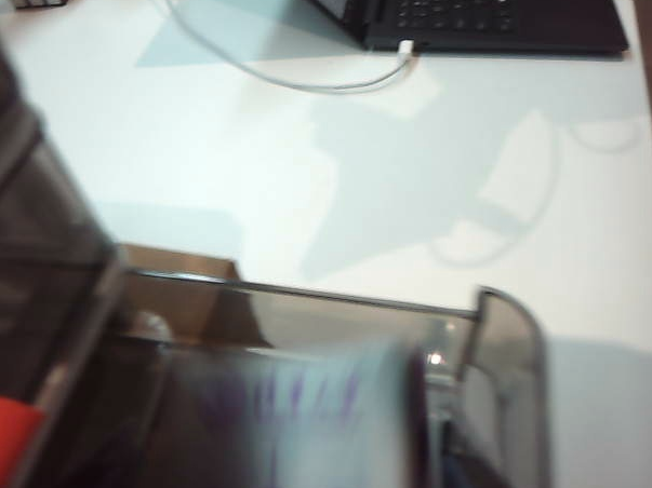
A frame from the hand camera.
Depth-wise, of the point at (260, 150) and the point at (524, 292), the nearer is the point at (524, 292).
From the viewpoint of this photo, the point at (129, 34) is 50.0 cm away.
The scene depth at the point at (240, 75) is 44.1 cm.
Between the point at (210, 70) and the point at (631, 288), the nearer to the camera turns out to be the point at (631, 288).
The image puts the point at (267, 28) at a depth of 48.7 cm.
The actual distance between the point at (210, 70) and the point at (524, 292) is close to 33.3 cm.
